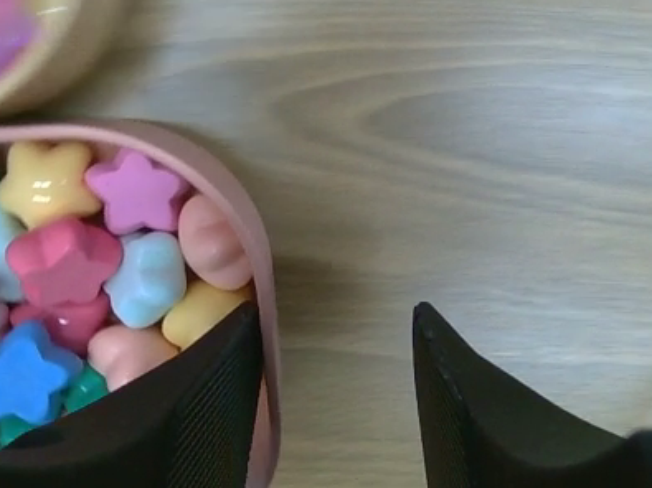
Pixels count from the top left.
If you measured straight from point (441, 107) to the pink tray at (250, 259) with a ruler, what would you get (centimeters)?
It comes to 6.6cm.

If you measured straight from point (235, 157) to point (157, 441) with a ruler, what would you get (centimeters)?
It comes to 10.4cm.

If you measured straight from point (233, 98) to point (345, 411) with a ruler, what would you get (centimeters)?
It comes to 9.3cm.

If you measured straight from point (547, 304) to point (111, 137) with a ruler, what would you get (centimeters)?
It comes to 12.4cm.

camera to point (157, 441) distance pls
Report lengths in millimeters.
Approximately 75mm.

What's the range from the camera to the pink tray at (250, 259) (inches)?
Close to 5.7in.

